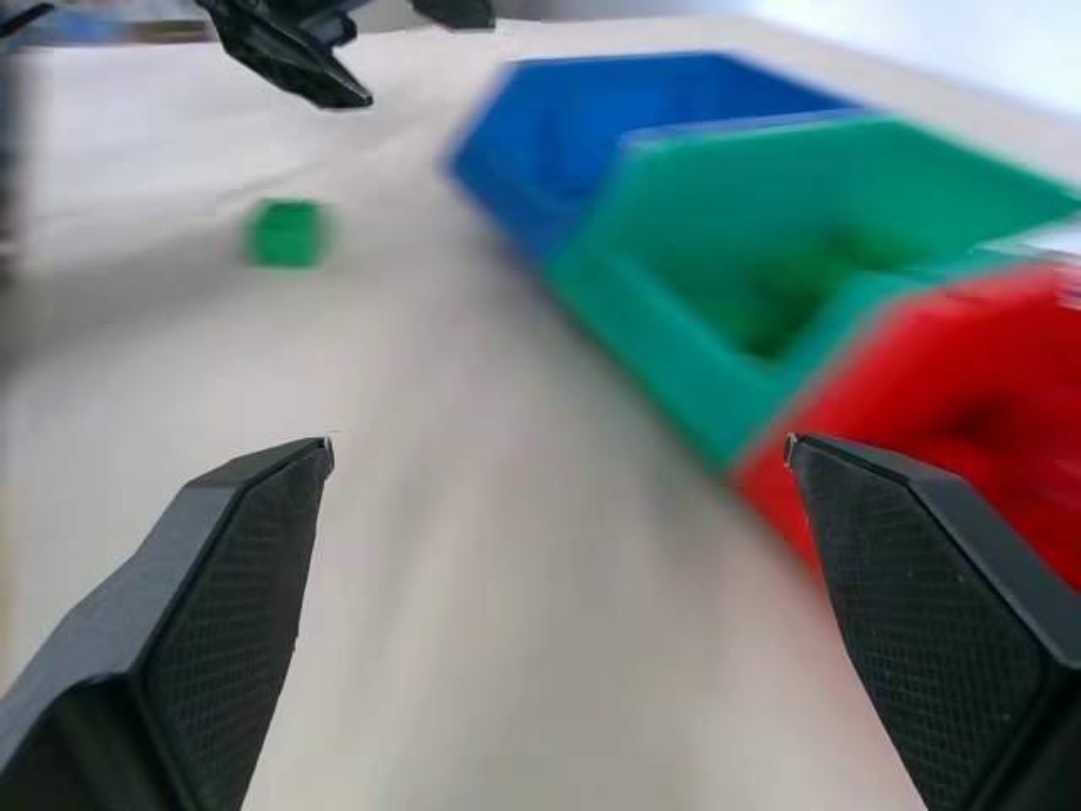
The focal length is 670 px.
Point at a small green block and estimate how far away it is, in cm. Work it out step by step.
Pixel: (287, 237)
Edges: (250, 234), (326, 234)
Size in the image = 326 - 250 = 76 px
Physical size ≈ 3.4 cm
Depth = focal length · physical size / size in the image = 670 · 3.4 / 76 = 30.0 cm
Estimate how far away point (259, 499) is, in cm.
7.5
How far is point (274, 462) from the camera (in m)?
0.083
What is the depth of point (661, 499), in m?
0.217
